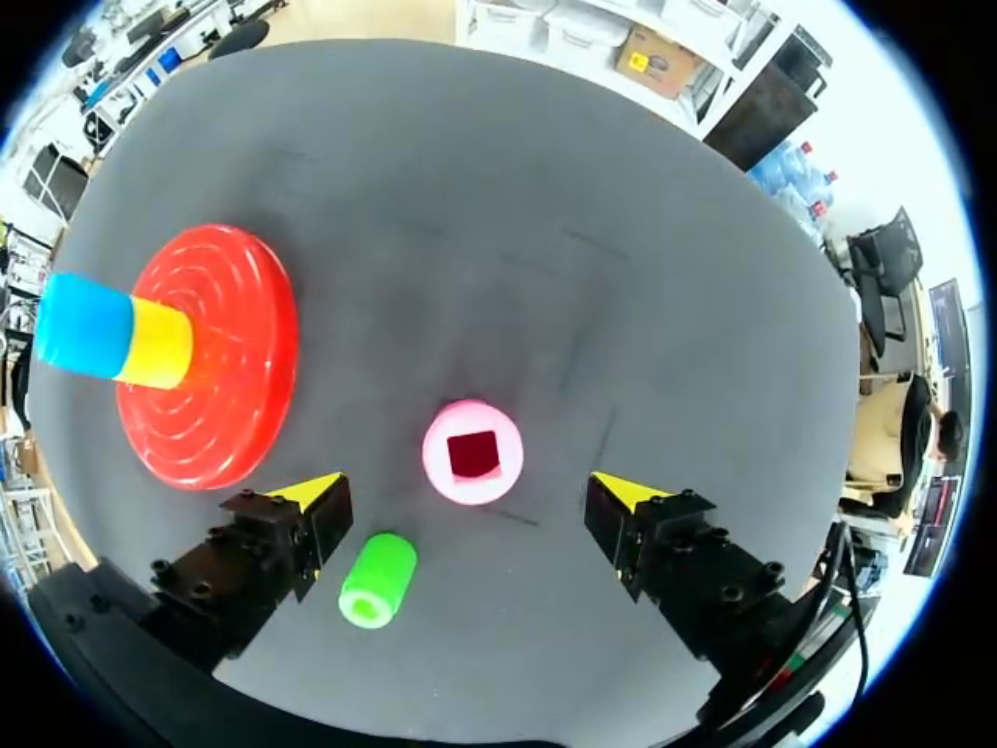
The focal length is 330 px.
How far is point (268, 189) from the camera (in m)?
0.174
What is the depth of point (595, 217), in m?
0.182
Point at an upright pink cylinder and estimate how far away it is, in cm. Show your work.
Pixel: (471, 446)
Edges: (472, 401), (472, 504)
Span in pixels = 504 - 401 = 103 px
Actual span ≈ 3.6 cm
Depth = focal length * actual span / span in pixels = 330 * 3.6 / 103 = 11.5 cm
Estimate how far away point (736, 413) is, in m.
0.170
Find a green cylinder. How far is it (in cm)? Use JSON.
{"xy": [377, 578], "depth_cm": 11.1}
